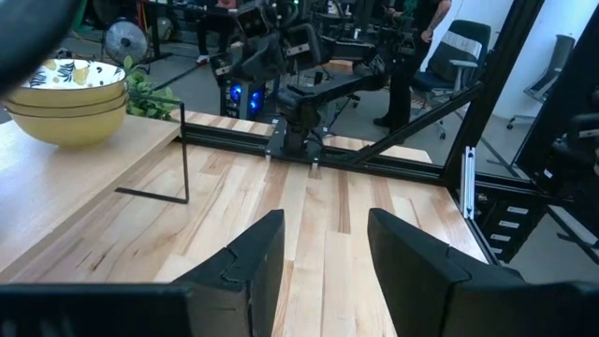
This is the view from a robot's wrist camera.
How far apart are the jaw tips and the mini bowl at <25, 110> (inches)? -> 13.4 inches, roughly.
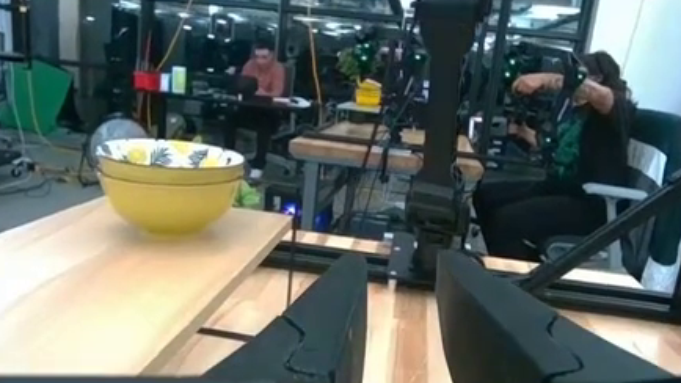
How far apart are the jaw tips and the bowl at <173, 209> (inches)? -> 12.6 inches, roughly.
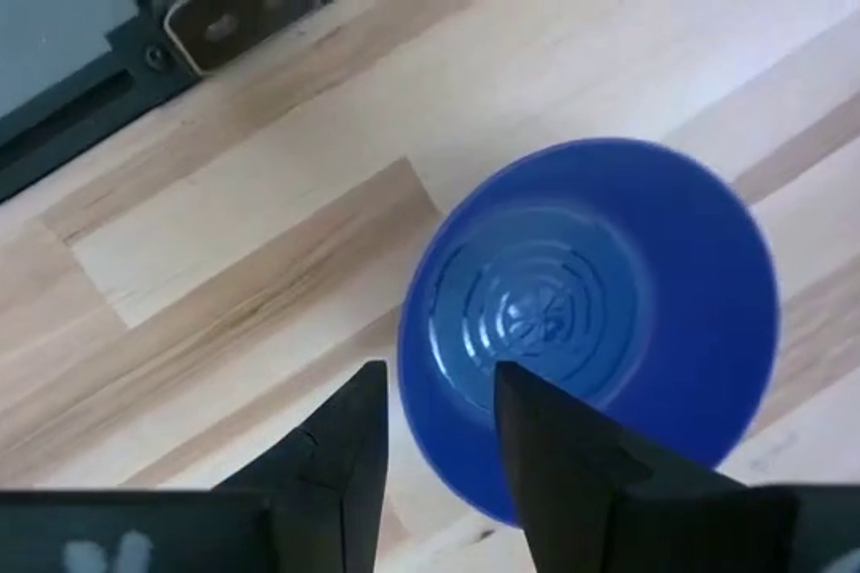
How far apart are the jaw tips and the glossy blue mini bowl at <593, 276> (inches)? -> 4.3 inches, roughly.
